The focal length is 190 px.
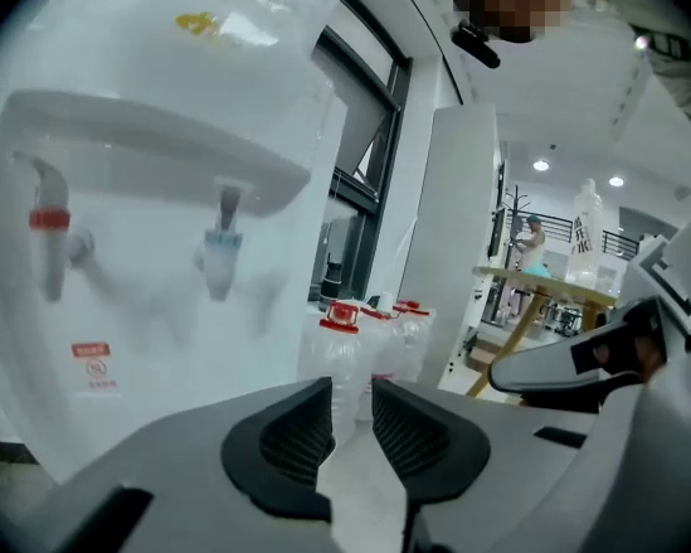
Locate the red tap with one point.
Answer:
(50,224)

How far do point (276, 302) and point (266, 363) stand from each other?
74 mm

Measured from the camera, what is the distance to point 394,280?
1169mm

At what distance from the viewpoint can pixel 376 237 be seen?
4.257 ft

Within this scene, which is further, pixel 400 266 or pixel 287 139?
pixel 400 266

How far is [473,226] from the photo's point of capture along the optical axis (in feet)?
2.946

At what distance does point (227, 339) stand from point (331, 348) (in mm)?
387

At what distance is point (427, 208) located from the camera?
108.6cm

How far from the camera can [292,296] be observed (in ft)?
0.611

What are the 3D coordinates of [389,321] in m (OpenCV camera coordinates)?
(0.182, 0.188, 0.761)

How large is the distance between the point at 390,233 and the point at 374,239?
0.123 meters

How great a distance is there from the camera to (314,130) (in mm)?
149

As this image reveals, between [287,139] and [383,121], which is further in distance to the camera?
[383,121]

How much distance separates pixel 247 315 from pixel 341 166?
1.249 metres

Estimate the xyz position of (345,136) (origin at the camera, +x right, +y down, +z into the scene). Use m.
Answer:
(-0.005, -0.910, 1.088)

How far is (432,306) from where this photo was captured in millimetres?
1021

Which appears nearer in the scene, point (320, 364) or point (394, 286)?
point (320, 364)

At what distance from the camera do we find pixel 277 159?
13.6 cm
